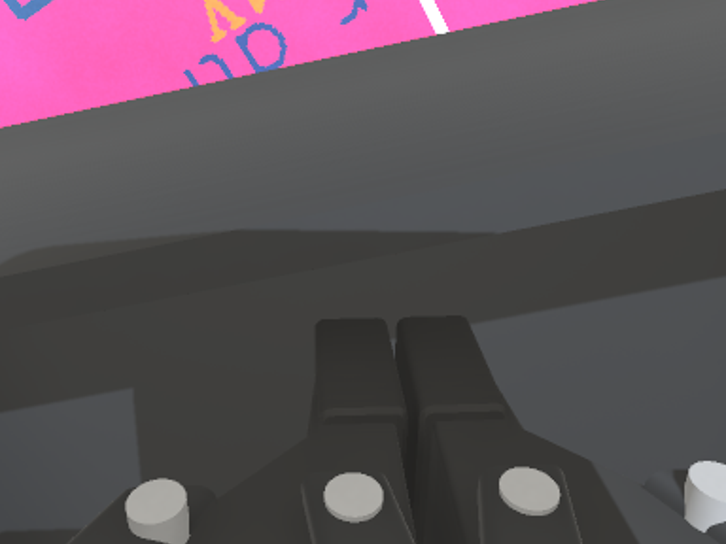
From the camera, how far is the bin located at (311, 187)?
=> 7.1 centimetres
From the camera, how far is the point at (503, 110)?
=> 8.3 centimetres
From the camera, how far is the point at (276, 184)?
=> 7.4 centimetres
From the camera, how far is the point at (38, 518)?
=> 18.8 centimetres
From the camera, how far is the point at (10, 357)?
=> 16.3 centimetres
